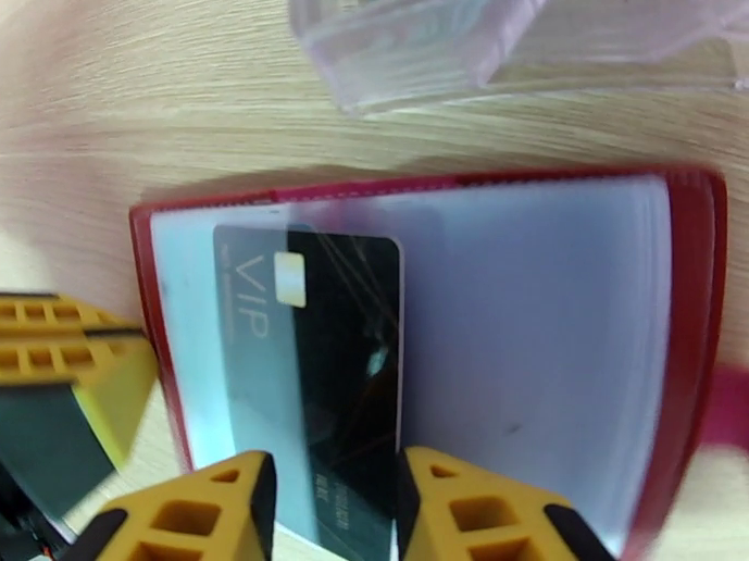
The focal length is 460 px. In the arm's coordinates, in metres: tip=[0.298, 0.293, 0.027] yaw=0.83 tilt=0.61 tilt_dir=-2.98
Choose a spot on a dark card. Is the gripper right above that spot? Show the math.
Dark card: pixel (331, 336)
Spot straight below the gripper: (355, 451)
Gap right in the picture ≈ -0.007 m
Gap up in the picture ≈ 0.028 m
Picture right, in the arm's axes = (cos(yaw), sin(yaw)) = (cos(0.83), sin(0.83)) = (0.675, 0.738)
Picture up, in the arm's axes = (-sin(yaw), cos(yaw)) = (-0.738, 0.675)
Move = gap right × picture right + gap up × picture up = -0.007 × (0.675, 0.738) + 0.028 × (-0.738, 0.675) = (-0.025, 0.014) m
New position = tip + move = (0.298, 0.293) + (-0.025, 0.014) = (0.273, 0.307) m
Distance to move = √((-0.025)² + 0.014²) = 0.029 m
Lined up (within 0.02 m)? 0.029 ≥ 0.02, so no
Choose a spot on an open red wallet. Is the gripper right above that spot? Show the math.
Open red wallet: pixel (689, 336)
Spot straight below the gripper: (355, 451)
Gap right in the picture ≈ 0.070 m
Gap up in the picture ≈ 0.033 m
Picture right, in the arm's axes = (cos(yaw), sin(yaw)) = (cos(0.83), sin(0.83)) = (0.675, 0.738)
Picture up, in the arm's axes = (-sin(yaw), cos(yaw)) = (-0.738, 0.675)
Move = gap right × picture right + gap up × picture up = 0.070 × (0.675, 0.738) + 0.033 × (-0.738, 0.675) = (0.023, 0.074) m
New position = tip + move = (0.298, 0.293) + (0.023, 0.074) = (0.321, 0.367) m
Distance to move = √(0.023² + 0.074²) = 0.077 m
Lined up (within 0.02 m)? 0.077 ≥ 0.02, so no
